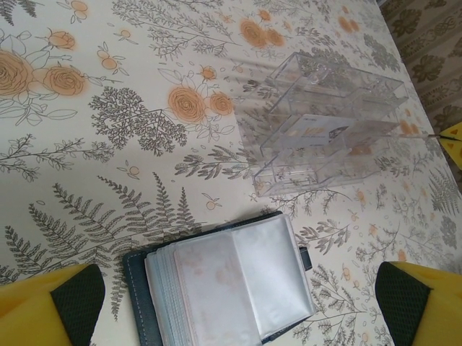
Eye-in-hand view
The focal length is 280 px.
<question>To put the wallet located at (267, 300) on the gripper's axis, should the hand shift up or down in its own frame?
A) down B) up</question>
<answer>A</answer>
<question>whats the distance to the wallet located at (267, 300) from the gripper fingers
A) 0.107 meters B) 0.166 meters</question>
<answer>B</answer>
